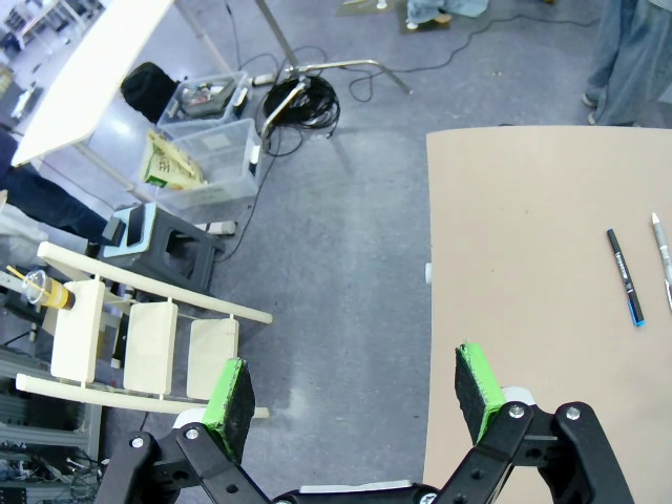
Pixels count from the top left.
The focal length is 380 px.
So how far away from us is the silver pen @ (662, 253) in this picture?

About 0.37 m.

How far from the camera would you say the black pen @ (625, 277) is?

About 0.38 m.

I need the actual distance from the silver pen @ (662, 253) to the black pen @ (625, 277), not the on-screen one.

About 0.08 m.

